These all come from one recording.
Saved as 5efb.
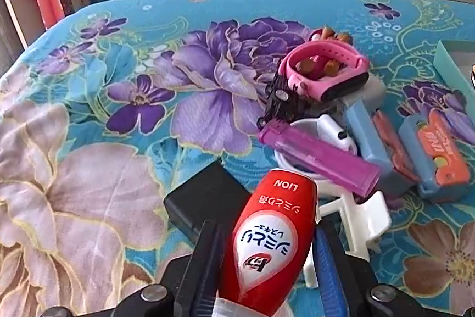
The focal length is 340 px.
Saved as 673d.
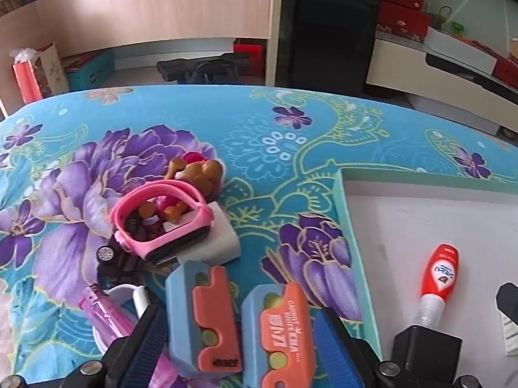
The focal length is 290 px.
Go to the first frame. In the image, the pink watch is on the right.
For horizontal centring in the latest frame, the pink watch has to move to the right.
